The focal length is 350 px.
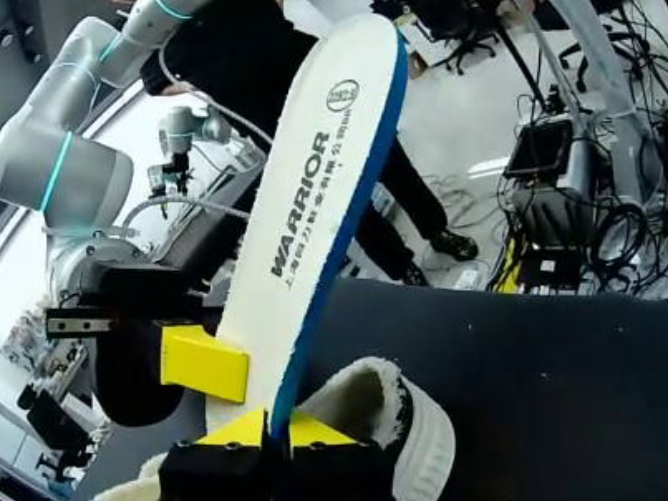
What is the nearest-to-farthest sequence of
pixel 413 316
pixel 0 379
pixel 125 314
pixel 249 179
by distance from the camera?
pixel 125 314, pixel 413 316, pixel 249 179, pixel 0 379

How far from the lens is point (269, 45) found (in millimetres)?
852

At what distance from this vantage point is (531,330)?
0.540 feet

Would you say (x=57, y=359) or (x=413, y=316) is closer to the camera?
(x=413, y=316)

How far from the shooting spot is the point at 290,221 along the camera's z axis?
4.37 inches

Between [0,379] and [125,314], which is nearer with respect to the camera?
[125,314]

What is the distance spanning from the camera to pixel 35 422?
6.911 ft

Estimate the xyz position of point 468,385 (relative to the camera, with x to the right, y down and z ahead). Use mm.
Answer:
(75, 70, 170)

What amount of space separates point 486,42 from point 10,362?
6.981 meters

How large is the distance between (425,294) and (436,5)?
3455 mm

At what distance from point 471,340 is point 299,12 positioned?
557.4 cm

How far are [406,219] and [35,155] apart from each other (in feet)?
5.694

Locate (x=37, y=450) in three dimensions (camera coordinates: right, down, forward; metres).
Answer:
(-3.481, 2.364, 2.532)

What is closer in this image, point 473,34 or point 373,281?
point 373,281

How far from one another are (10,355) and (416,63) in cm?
656.0

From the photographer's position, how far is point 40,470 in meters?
2.041

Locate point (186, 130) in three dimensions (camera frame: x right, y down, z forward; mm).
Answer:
(-566, -492, 1249)

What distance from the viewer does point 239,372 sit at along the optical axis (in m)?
0.124

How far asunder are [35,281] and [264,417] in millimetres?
4983

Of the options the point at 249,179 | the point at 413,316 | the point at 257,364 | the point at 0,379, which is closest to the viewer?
the point at 257,364

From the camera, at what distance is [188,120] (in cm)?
124.1

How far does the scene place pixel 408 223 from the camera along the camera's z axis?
71.51 inches

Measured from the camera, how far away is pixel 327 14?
461.0 cm
